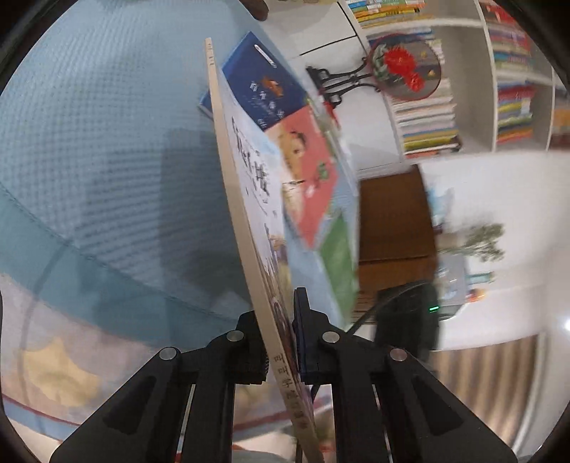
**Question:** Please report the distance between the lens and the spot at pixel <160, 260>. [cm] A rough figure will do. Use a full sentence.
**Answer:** The spot at pixel <160, 260> lies at roughly 13 cm from the camera.

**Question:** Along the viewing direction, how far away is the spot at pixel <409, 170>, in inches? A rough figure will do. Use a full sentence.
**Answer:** From where the picture was taken, the spot at pixel <409, 170> is about 27 in away.

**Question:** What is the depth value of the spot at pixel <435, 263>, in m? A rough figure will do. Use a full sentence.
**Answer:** The spot at pixel <435, 263> sits 0.51 m from the camera.

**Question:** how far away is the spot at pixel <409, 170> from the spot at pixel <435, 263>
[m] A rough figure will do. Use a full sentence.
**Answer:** The vector from the spot at pixel <435, 263> to the spot at pixel <409, 170> has a length of 0.37 m.

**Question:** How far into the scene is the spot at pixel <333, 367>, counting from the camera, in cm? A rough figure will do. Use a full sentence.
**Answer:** The distance from the camera to the spot at pixel <333, 367> is 7 cm.

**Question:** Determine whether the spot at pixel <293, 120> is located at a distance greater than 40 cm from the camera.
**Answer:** No.

